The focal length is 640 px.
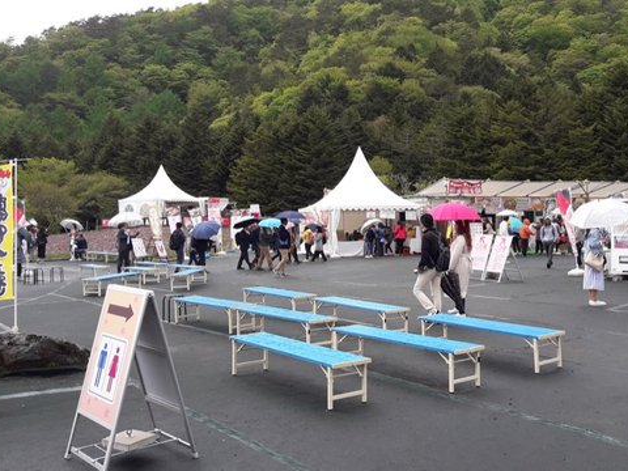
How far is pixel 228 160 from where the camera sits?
63.2 m

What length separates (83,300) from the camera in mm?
15095

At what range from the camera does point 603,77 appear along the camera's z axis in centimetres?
4936

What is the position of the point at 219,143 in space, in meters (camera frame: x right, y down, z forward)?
(-9.52, -9.29, 64.81)

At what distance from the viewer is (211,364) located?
8.15 meters

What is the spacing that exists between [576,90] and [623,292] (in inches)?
2011

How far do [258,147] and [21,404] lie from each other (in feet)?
172

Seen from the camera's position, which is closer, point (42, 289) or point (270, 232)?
point (42, 289)

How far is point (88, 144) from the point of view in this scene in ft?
239

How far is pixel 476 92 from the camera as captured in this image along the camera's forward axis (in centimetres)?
6406

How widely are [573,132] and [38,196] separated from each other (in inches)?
1544

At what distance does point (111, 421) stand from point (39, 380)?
353 centimetres

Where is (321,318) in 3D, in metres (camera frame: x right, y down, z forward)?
(0.10, 1.10, 8.43)

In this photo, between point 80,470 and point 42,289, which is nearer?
point 80,470

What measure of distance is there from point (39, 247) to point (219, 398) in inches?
1063

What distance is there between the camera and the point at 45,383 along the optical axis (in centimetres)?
736

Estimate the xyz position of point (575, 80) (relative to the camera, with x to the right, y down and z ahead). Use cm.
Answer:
(2545, -1512, 6116)

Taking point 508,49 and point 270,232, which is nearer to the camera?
point 270,232

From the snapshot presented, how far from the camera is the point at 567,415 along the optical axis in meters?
5.66

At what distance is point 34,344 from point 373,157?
52072 mm

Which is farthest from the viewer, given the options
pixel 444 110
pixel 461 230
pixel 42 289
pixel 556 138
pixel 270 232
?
pixel 444 110

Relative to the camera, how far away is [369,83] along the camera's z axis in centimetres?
7254

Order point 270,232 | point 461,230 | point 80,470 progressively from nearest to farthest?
point 80,470 < point 461,230 < point 270,232
